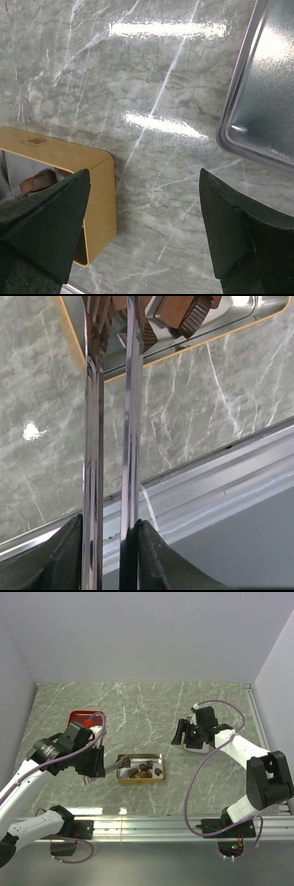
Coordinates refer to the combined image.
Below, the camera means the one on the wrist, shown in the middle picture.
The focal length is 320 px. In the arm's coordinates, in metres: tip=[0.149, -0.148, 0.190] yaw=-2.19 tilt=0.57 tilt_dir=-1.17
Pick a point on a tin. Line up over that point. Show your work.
Tin: at (213, 340)
Going straight down, the gripper lands at: (111, 524)
Offset right in the picture ~ 0.159 m
Offset up in the picture ~ 0.089 m
Picture right, in the arm's axes = (cos(yaw), sin(yaw)) = (cos(-2.19), sin(-2.19)) = (-0.580, -0.814)
Picture up, in the arm's axes = (-sin(yaw), cos(yaw)) = (0.814, -0.580)
Move = offset right * picture right + offset up * picture up = 0.159 * (-0.580, -0.814) + 0.089 * (0.814, -0.580) = (-0.020, -0.181) m
Goal = tip + move = (0.149, -0.148) + (-0.020, -0.181) = (0.129, -0.329) m
Distance to move = sqrt((-0.020)**2 + (-0.181)**2) = 0.182 m
Lined up already (within 0.02 m)? 0.182 >= 0.02, so no
